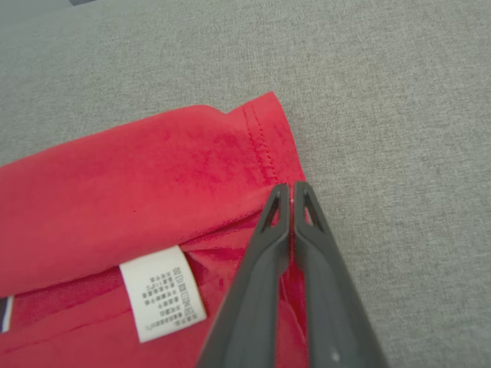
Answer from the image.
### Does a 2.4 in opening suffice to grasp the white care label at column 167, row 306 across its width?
Yes.

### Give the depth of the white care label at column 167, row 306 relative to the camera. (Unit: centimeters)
10.5 cm.

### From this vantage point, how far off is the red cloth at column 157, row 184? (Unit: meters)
0.122 m.

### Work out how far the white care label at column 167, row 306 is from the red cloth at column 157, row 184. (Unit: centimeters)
5.0 cm.

